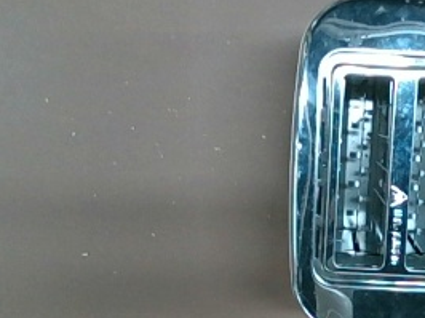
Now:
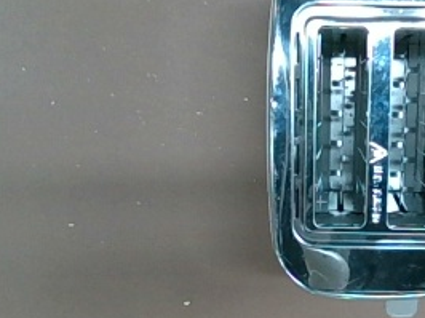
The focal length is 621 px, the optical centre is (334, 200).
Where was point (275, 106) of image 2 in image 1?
[300, 148]
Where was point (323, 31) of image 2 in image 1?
[349, 77]
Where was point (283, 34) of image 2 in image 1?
[311, 79]
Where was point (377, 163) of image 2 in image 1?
[398, 207]
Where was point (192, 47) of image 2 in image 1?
[213, 84]
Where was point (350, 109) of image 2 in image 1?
[366, 150]
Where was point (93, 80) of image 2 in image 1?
[114, 113]
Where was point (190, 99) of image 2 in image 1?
[209, 135]
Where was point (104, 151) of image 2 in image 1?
[122, 182]
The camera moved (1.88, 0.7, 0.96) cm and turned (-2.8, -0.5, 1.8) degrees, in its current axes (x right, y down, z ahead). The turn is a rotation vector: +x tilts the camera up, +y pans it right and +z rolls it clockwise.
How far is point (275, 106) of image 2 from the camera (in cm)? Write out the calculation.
In image 1: (300, 148)
Lens distortion: small
Corrected for the turn = (300, 148) rotated by (2.8, 0.5, -1.8) degrees = (303, 118)
Shift in x = 303 - 275 = 28 px
Pixels from centre = 303 - 334 = -31 px
Depth = (focal length · move right - pixels from centre · move ahead) / shift = (621 · 1.88 - (-31) · 0.96) / 28 = (1167.48 - (-29.76)) / 28 = 1197.24 / 28 = 42.8 cm
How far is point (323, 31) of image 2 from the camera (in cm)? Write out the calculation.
In image 1: (349, 77)
Lens distortion: small
Corrected for the turn = (349, 77) rotated by (2.8, 0.5, -1.8) degrees = (350, 45)
Shift in x = 350 - 323 = 27 px
Pixels from centre = 350 - 334 = 16 px
Depth = (focal length · move right - pixels from centre · move ahead) / shift = (621 · 1.88 - 16 · 0.96) / 27 = (1167.48 - 15.36) / 27 = 1152.12 / 27 = 42.7 cm
